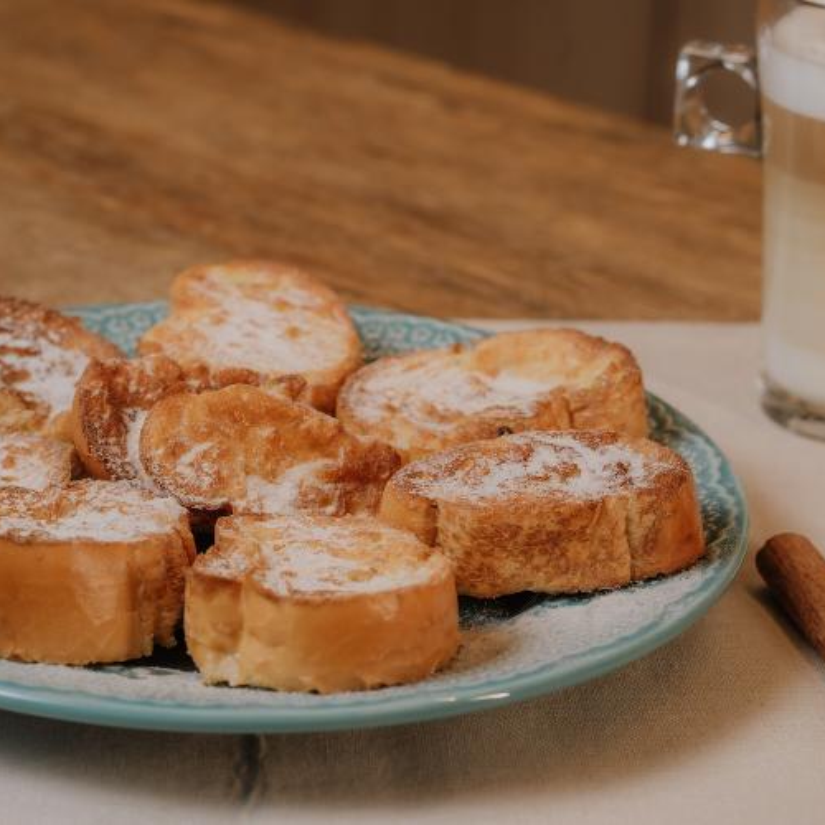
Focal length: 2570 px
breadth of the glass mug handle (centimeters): 3.0
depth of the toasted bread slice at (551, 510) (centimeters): 69.2
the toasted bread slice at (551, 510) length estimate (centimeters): 8.5
